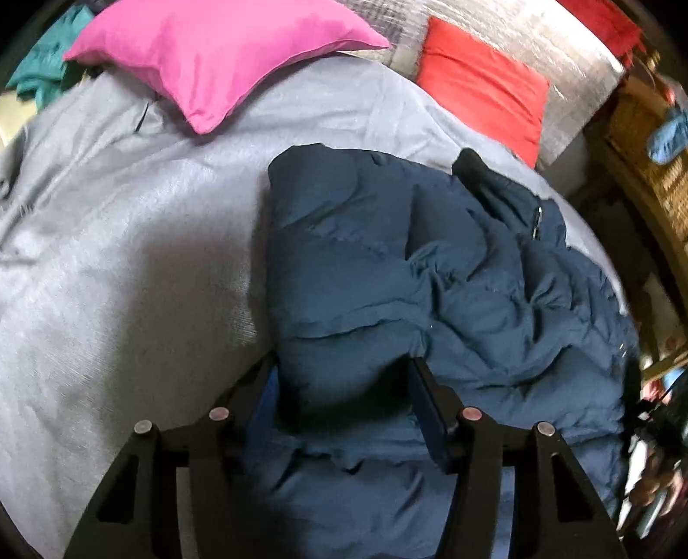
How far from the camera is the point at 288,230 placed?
13.0cm

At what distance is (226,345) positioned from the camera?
0.429 feet

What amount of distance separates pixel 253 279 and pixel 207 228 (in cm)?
5.5

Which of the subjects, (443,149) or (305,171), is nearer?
(305,171)

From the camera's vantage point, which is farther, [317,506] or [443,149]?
[443,149]

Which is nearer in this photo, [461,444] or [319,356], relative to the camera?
[461,444]

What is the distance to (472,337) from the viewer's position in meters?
0.121

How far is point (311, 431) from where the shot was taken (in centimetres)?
10.0

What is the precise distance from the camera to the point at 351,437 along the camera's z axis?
0.103 m

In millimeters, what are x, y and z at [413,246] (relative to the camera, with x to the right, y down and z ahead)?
(37, -18, 139)

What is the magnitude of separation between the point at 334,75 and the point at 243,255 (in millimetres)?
332

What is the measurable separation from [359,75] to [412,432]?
0.460 meters

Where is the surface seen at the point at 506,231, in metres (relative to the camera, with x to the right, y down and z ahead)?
(0.124, -0.038, 0.175)

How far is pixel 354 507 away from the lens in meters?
0.087

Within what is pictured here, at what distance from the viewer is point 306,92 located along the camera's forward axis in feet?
0.973

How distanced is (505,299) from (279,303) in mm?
124

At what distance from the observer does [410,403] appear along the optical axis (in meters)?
0.110

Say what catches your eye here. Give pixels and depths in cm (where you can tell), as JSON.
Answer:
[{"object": "navy puffer jacket", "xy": [387, 266], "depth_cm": 12.7}, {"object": "wicker basket", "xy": [647, 140]}, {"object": "grey bed cover", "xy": [126, 257], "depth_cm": 13.6}, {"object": "red cushion", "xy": [482, 79]}, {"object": "pink pillow", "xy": [222, 53]}, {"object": "silver quilted mat", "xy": [573, 49]}]
